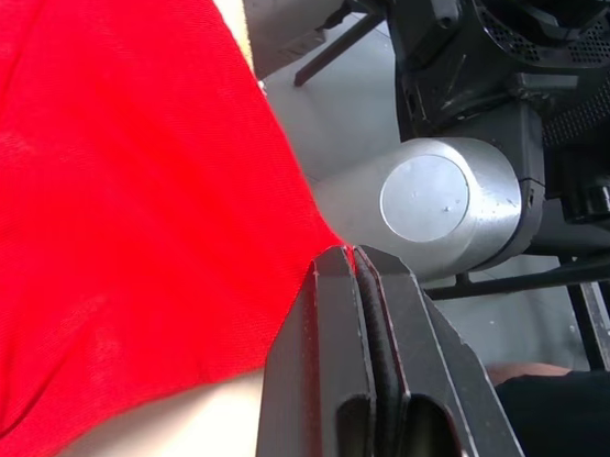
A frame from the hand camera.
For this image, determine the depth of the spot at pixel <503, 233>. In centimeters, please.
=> 23.4 centimeters.
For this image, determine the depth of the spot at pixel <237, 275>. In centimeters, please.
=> 10.5 centimeters.
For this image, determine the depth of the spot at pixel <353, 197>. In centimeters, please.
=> 25.8 centimeters.
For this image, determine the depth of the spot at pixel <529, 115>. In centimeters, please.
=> 24.7 centimeters.
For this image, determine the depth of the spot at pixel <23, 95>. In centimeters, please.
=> 11.8 centimeters.
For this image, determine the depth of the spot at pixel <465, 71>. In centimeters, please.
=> 24.9 centimeters.
